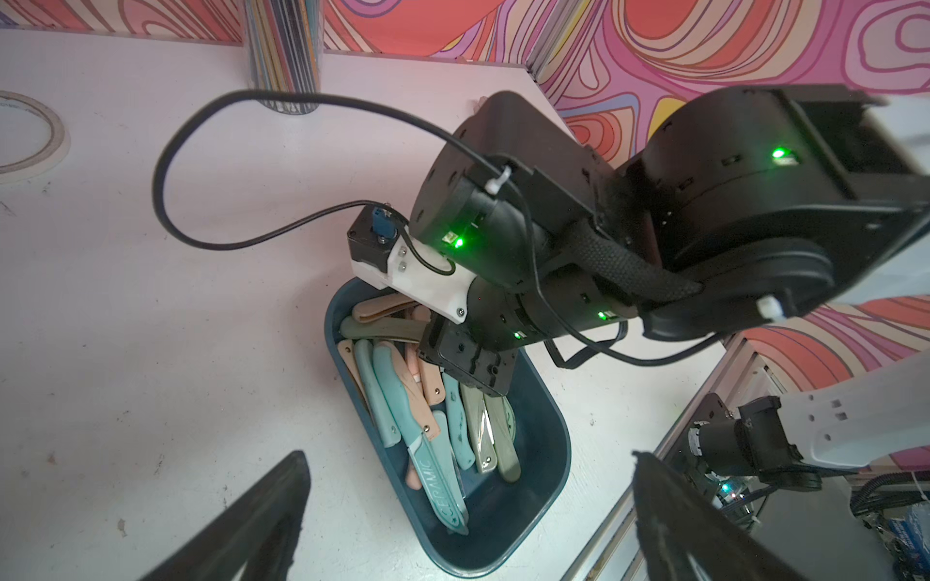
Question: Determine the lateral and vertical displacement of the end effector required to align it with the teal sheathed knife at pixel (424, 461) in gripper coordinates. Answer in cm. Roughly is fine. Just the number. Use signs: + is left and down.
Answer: 4, 17

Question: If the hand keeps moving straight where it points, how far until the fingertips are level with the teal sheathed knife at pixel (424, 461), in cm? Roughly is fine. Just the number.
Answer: 13

